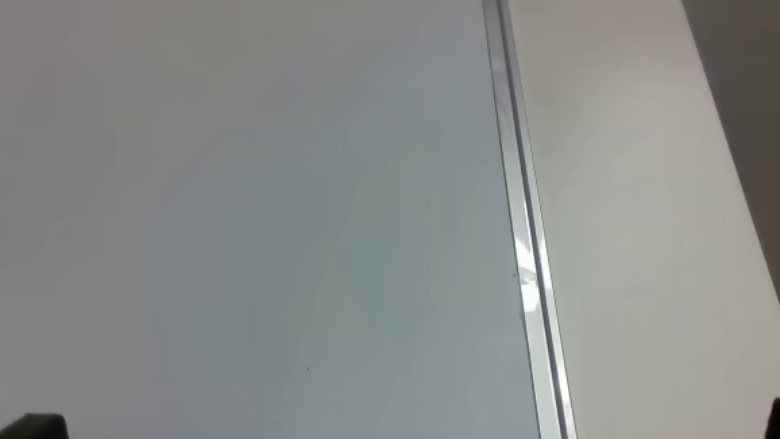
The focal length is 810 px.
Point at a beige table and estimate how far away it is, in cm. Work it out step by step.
Pixel: (643, 223)
Opposite edges: (553, 292), (763, 258)
Apparent span = √((763 − 553)² + (292 − 258)²) = 213 px
Real span ≈ 12.0 cm
Depth = focal length × real span / apparent span = 810 × 12.0 / 213 = 45.6 cm
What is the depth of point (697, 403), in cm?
38.5
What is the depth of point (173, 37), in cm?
53.6
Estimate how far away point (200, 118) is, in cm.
49.0
